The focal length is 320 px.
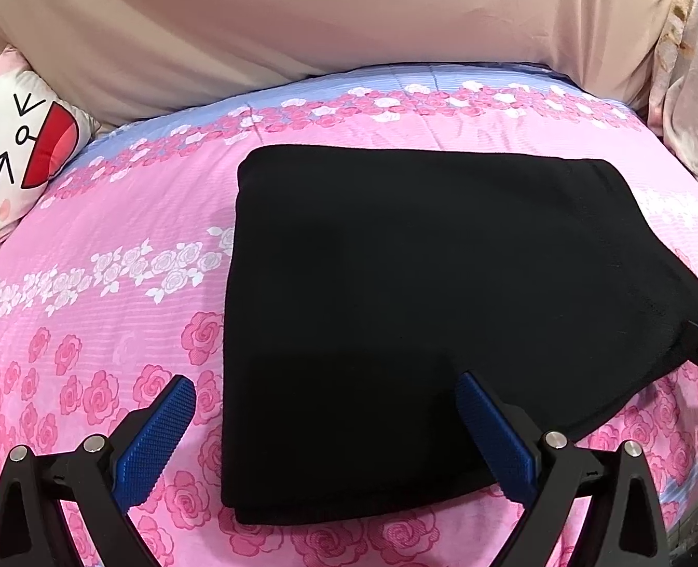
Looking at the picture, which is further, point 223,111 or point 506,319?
point 223,111

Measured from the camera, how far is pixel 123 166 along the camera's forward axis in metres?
0.380

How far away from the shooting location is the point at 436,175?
0.589 feet

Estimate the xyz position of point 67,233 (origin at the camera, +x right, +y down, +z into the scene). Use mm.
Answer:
(-357, -64, 286)

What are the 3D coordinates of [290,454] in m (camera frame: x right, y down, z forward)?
(-0.021, 0.064, 0.106)

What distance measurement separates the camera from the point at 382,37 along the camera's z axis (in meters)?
0.386

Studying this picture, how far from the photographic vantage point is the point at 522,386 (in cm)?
11.2

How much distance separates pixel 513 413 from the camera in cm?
8.0

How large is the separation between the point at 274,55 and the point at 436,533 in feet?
1.942

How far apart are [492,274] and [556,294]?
0.036 m

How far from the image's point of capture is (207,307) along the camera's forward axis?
0.200 meters

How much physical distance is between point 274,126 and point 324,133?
0.079 m

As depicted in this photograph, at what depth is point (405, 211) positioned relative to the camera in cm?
16.4

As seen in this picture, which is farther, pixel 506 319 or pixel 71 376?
pixel 71 376

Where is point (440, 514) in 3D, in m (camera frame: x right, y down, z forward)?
(0.043, 0.103, 0.112)

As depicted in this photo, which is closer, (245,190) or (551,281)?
(551,281)

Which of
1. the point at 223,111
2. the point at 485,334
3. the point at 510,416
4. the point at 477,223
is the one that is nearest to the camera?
the point at 510,416

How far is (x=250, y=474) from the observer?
0.102 meters

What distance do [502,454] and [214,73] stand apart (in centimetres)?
60.3

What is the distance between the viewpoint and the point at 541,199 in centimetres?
16.8

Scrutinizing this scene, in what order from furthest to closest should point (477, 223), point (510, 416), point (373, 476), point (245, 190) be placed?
point (245, 190) → point (477, 223) → point (373, 476) → point (510, 416)

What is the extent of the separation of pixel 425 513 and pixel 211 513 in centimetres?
10.1

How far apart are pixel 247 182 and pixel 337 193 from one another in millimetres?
69
